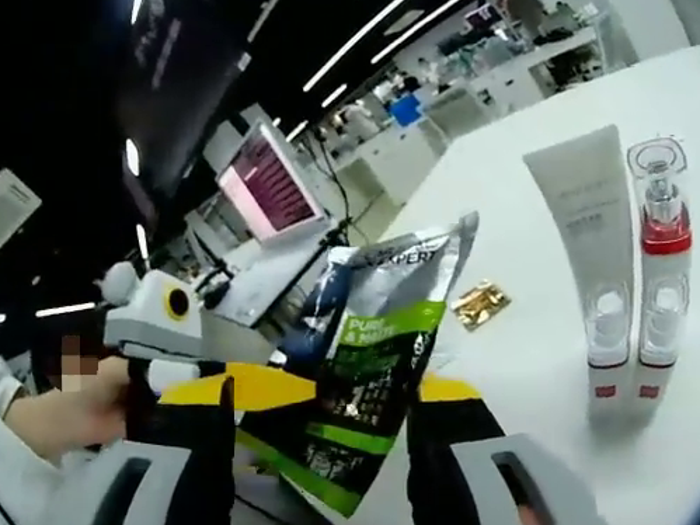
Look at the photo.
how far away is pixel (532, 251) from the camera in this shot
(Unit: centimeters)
roughly 34.6 centimeters
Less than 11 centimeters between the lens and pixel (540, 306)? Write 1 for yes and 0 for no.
0
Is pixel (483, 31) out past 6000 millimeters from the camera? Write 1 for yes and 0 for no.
0
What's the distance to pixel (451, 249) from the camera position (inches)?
roughly 5.0 inches
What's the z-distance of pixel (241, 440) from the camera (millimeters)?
roughly 145 millimeters
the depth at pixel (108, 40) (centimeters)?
roughly 110.3 centimeters
